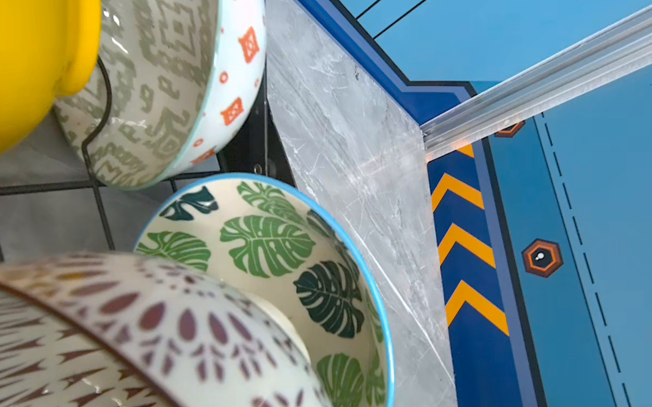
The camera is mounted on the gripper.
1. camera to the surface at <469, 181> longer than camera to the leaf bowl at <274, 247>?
Yes
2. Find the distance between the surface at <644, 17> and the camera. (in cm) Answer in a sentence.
The camera sees the surface at <644, 17> at a depth of 42.9 cm.
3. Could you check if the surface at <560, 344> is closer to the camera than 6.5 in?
No
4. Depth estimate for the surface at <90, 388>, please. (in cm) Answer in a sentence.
The surface at <90, 388> lies at roughly 11.9 cm from the camera.
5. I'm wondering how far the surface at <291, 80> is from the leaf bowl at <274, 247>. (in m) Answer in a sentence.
The segment joining the leaf bowl at <274, 247> and the surface at <291, 80> has a length of 0.200 m.
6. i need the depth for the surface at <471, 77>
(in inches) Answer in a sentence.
The range from the camera to the surface at <471, 77> is 20.5 in.
